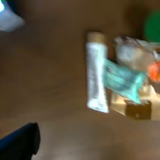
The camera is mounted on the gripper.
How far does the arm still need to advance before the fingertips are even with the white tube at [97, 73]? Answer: ~10.9 in
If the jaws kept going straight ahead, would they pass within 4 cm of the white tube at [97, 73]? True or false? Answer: false
